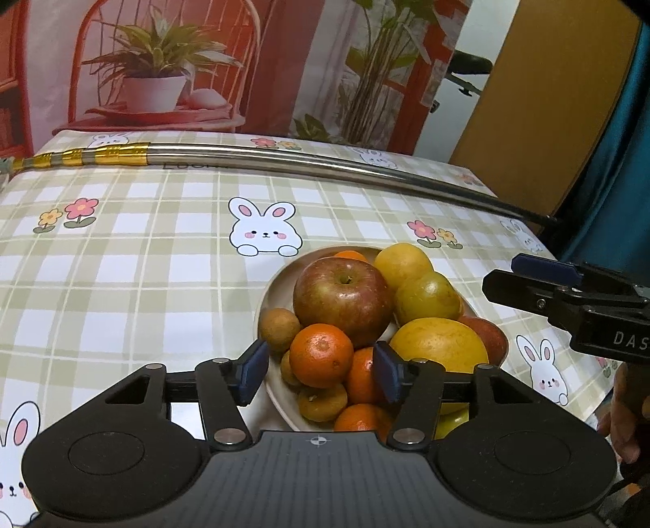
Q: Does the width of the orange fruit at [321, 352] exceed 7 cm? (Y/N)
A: N.
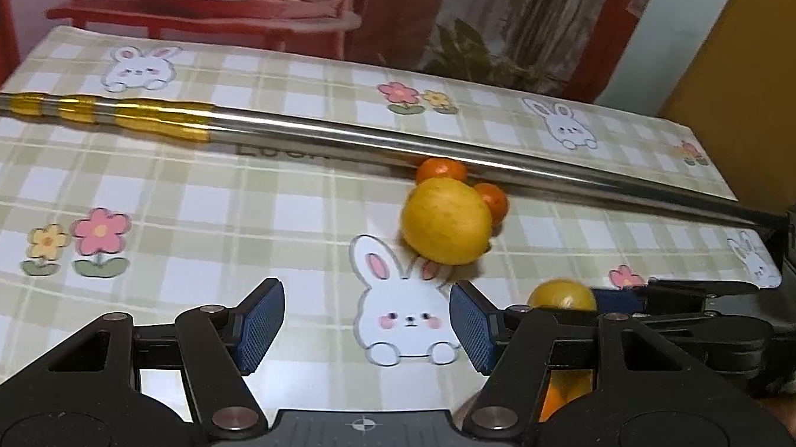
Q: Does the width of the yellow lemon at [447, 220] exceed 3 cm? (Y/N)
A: Y.
